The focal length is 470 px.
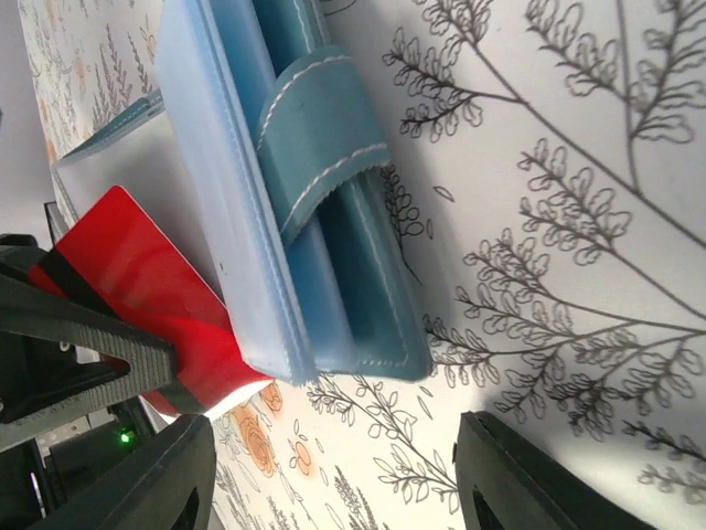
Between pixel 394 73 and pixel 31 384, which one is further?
pixel 31 384

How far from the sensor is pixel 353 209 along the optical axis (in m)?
0.09

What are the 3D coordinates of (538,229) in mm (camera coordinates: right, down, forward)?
(29, -6, 75)

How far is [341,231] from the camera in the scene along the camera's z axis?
90 millimetres

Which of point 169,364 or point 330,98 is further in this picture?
point 169,364

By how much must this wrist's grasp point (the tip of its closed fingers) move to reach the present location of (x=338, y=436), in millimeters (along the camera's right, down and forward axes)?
(-2, 17, 46)

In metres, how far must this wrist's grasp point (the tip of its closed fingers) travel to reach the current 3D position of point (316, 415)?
0.06

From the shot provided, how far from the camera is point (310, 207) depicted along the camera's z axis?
0.08m

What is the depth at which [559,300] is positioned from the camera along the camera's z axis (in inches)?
2.97

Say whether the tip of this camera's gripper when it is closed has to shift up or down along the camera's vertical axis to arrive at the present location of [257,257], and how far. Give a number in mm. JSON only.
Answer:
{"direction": "up", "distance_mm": 36}

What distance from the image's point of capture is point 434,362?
101 mm

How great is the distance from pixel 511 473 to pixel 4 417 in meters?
0.17

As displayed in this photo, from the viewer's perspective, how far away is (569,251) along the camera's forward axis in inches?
2.84

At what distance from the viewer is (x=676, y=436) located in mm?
67

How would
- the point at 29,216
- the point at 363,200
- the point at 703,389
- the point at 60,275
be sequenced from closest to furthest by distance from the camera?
the point at 703,389, the point at 363,200, the point at 60,275, the point at 29,216

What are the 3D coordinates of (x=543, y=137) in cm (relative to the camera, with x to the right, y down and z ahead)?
(2.8, -1.9, 7.1)

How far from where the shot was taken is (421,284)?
0.10 m

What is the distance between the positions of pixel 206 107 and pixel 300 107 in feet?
0.07

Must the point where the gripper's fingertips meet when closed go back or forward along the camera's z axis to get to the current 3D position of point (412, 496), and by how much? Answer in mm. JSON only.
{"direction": "forward", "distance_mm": 25}

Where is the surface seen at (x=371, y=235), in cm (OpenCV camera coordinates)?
(0.3, -0.5, 8.7)

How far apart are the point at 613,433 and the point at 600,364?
0.01 meters

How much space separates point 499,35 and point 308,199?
3.9cm

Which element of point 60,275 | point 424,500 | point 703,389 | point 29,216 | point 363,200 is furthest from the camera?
point 29,216

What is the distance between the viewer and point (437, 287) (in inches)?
3.73

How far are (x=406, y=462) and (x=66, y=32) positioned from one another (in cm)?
29.9
